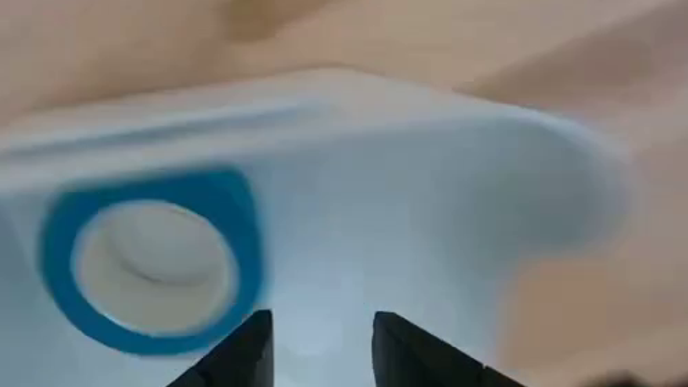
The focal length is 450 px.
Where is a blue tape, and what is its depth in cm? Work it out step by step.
Pixel: (212, 192)
Edges: (46, 284), (261, 250)
Span in the image = √((261 - 46)² + (284 - 250)²) = 218 px
Actual span ≈ 7.3 cm
Depth = focal length · actual span / span in the image = 450 · 7.3 / 218 = 15.1 cm
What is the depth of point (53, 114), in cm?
12.8
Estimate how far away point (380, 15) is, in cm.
12.2
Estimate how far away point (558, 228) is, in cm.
16.1
